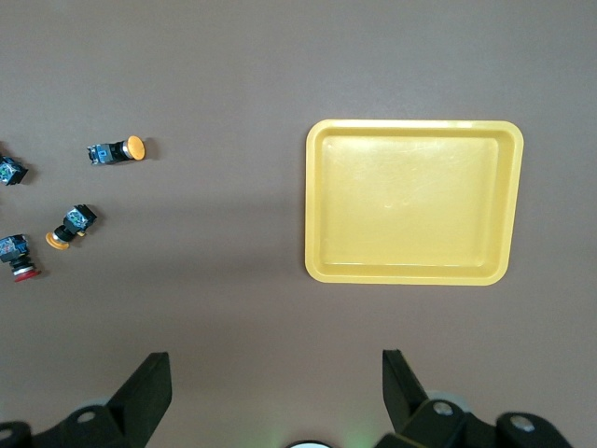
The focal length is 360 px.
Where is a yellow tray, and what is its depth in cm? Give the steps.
Location: (412, 201)
Edges: (305, 201), (516, 203)
Size in pixels = √((516 - 305)² + (203 - 201)²) = 211 px
Actual size ≈ 33.7 cm
Distance from the camera = focal length · actual size / size in pixels = 360 · 33.7 / 211 = 57.5 cm
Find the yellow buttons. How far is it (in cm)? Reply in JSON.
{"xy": [117, 150], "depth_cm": 57.1}
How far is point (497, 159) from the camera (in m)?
0.577
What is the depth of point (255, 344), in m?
0.664
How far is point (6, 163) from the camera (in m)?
0.593
